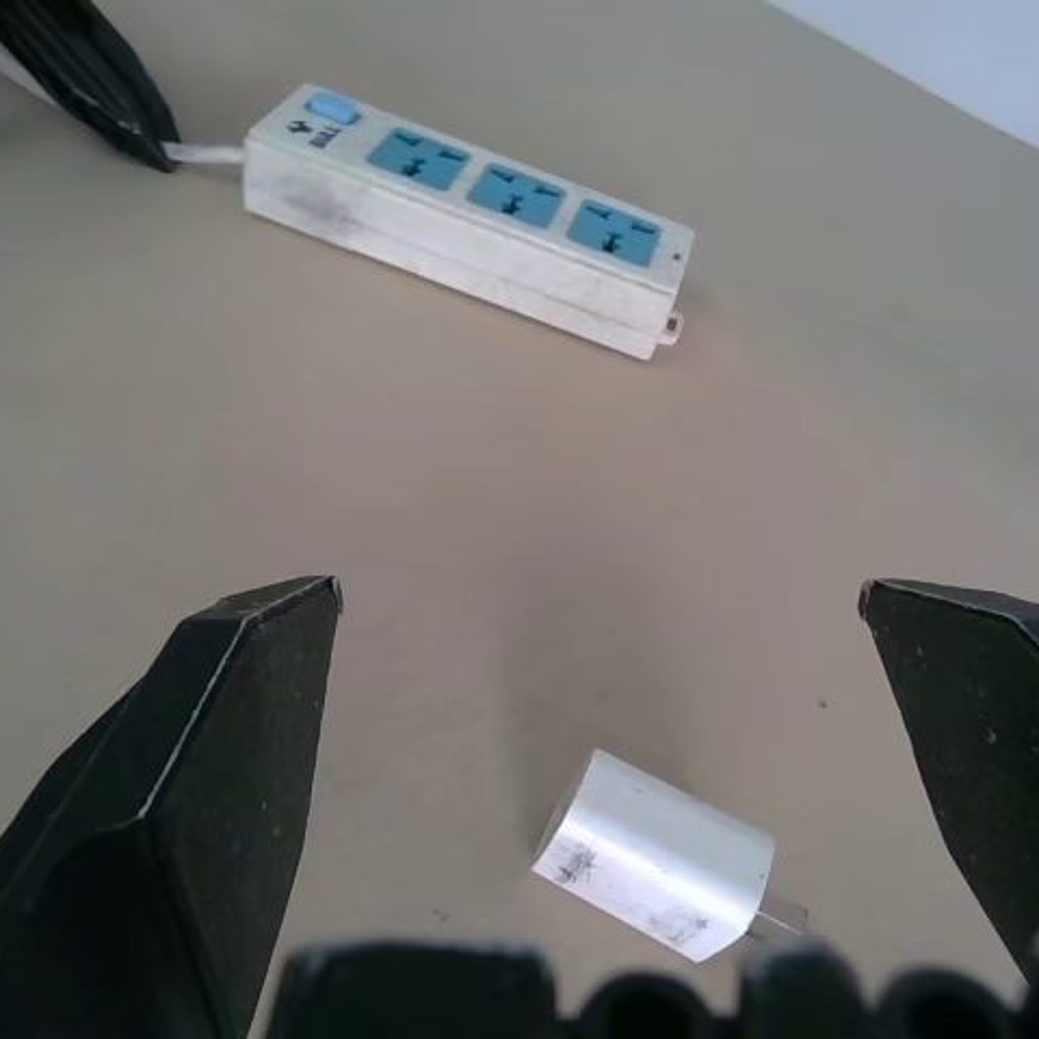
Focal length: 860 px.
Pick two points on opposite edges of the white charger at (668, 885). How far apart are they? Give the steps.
Real size ≈ 3.4 cm
Opposite edges: (643, 932), (713, 807)
Size in the image = √((713 - 643)² + (932 - 807)²) = 143 px
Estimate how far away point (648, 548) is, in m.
0.28
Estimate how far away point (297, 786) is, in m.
0.09
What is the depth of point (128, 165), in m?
0.34
